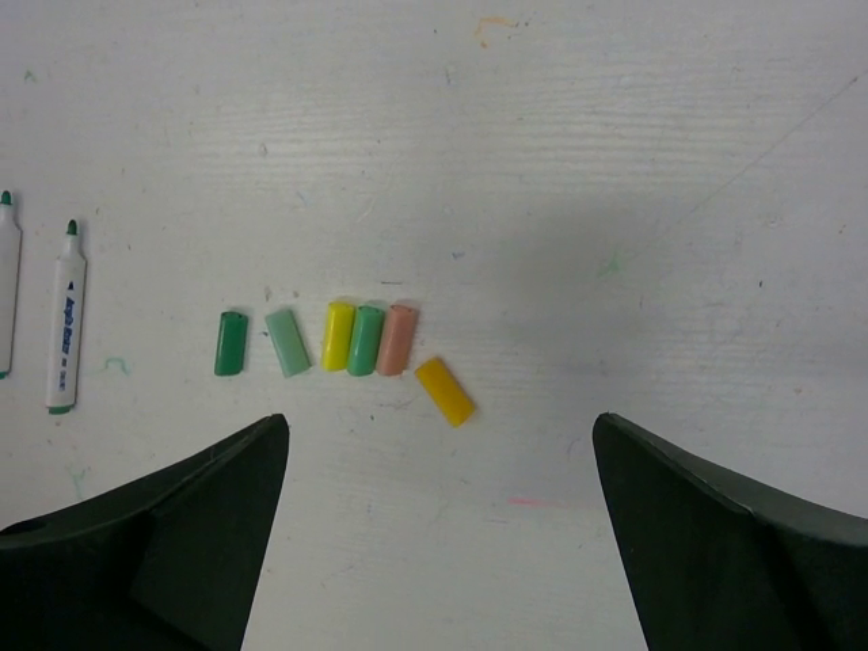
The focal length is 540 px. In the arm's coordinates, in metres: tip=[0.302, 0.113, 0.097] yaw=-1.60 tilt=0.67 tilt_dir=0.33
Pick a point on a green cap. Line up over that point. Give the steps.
Green cap: at (369, 318)
Where the gripper would land: (496, 326)
Gap right in the picture ~ -0.055 m
Gap up in the picture ~ 0.002 m
Picture right, in the arm's axes = (cos(yaw), sin(yaw)) = (cos(-1.60), sin(-1.60)) = (-0.029, -1.000)
Picture up, in the arm's axes = (-sin(yaw), cos(yaw)) = (1.000, -0.029)
Move = gap right * picture right + gap up * picture up = -0.055 * (-0.029, -1.000) + 0.002 * (1.000, -0.029) = (0.004, 0.055) m
Goal = tip + move = (0.302, 0.113) + (0.004, 0.055) = (0.306, 0.168) m
Distance to move = sqrt(0.004**2 + 0.055**2) = 0.055 m
Lined up to begin with (within 0.02 m)? 0.055 >= 0.02, so no
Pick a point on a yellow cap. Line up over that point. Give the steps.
Yellow cap: at (438, 380)
Where the gripper would land: (496, 326)
Gap right in the picture ~ -0.023 m
Gap up in the picture ~ -0.025 m
Picture right, in the arm's axes = (cos(yaw), sin(yaw)) = (cos(-1.60), sin(-1.60)) = (-0.029, -1.000)
Picture up, in the arm's axes = (-sin(yaw), cos(yaw)) = (1.000, -0.029)
Move = gap right * picture right + gap up * picture up = -0.023 * (-0.029, -1.000) + (-0.025) * (1.000, -0.029) = (-0.024, 0.024) m
Goal = tip + move = (0.302, 0.113) + (-0.024, 0.024) = (0.278, 0.137) m
Distance to move = sqrt((-0.024)**2 + 0.024**2) = 0.034 m
Lined up to begin with (within 0.02 m)? 0.034 >= 0.02, so no
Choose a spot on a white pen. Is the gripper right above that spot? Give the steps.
White pen: at (71, 267)
Where the gripper would land: (496, 326)
Gap right in the picture ~ -0.219 m
Gap up in the picture ~ 0.020 m
Picture right, in the arm's axes = (cos(yaw), sin(yaw)) = (cos(-1.60), sin(-1.60)) = (-0.029, -1.000)
Picture up, in the arm's axes = (-sin(yaw), cos(yaw)) = (1.000, -0.029)
Move = gap right * picture right + gap up * picture up = -0.219 * (-0.029, -1.000) + 0.020 * (1.000, -0.029) = (0.026, 0.218) m
Goal = tip + move = (0.302, 0.113) + (0.026, 0.218) = (0.328, 0.331) m
Distance to move = sqrt(0.026**2 + 0.218**2) = 0.220 m
Lined up (within 0.02 m)? 0.220 >= 0.02, so no
